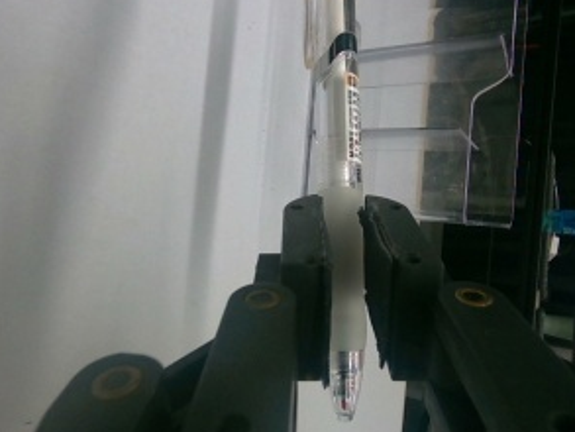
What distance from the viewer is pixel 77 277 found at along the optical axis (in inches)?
5.04

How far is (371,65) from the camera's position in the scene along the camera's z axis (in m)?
0.213

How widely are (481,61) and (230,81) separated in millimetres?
110

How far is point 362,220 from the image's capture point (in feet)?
0.287

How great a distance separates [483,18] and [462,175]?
7.0 centimetres

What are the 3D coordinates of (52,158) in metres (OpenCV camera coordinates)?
(-0.065, -0.016, 0.119)

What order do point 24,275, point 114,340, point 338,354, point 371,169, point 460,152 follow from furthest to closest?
1. point 371,169
2. point 460,152
3. point 114,340
4. point 24,275
5. point 338,354

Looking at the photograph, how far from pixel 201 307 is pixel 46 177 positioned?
79 millimetres

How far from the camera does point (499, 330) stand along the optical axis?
61mm

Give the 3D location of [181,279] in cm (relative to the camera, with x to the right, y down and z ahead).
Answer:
(-4.0, 2.4, 16.3)

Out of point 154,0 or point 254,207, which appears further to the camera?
point 254,207

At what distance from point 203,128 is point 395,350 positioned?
0.398 ft

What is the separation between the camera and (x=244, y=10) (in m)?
0.184

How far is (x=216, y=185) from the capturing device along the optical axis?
0.580 feet

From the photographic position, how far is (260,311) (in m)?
0.067

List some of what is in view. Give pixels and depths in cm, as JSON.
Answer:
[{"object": "pen", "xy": [344, 150], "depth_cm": 8.7}, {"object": "organizer", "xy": [462, 120], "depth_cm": 18.7}]

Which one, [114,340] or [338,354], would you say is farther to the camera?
[114,340]

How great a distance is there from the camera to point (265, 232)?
8.22 inches
